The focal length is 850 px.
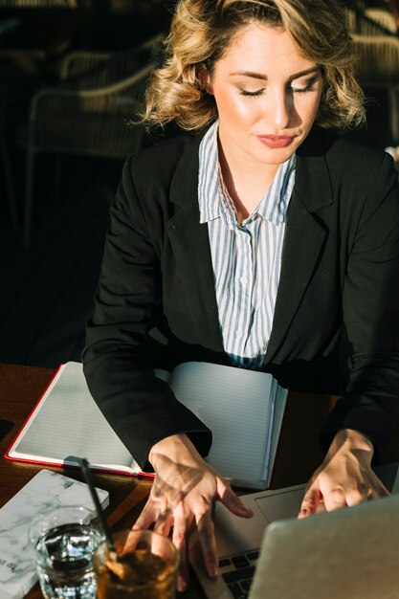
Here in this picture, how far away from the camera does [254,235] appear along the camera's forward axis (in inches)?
65.2

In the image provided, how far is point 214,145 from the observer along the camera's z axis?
169 cm

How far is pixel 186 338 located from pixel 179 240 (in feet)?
0.70

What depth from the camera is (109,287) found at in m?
1.62

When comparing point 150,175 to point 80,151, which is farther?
point 80,151

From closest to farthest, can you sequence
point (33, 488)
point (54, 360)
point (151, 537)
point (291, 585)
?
point (291, 585) < point (151, 537) < point (33, 488) < point (54, 360)

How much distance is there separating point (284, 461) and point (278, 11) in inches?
28.2

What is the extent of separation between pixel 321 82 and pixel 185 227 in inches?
14.8

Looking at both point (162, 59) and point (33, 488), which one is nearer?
point (33, 488)

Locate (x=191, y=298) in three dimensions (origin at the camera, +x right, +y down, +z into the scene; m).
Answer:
(-0.02, 0.00, 1.67)

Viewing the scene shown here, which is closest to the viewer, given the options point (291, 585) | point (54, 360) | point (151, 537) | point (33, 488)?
point (291, 585)

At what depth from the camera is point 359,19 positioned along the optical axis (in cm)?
443

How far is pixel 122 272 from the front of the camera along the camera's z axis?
63.8 inches

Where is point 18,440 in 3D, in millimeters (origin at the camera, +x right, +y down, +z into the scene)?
(-286, 223, 1341)

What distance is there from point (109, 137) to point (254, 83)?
234cm

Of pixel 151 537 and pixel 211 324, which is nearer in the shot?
pixel 151 537

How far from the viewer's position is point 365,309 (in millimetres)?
1577

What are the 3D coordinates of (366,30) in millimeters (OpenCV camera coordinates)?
(883, -1421, 4480)

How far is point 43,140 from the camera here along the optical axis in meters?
3.66

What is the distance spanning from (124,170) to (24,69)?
3.10 m

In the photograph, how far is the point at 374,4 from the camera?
493cm

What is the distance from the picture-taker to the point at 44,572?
105 centimetres

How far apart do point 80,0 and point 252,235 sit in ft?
14.6
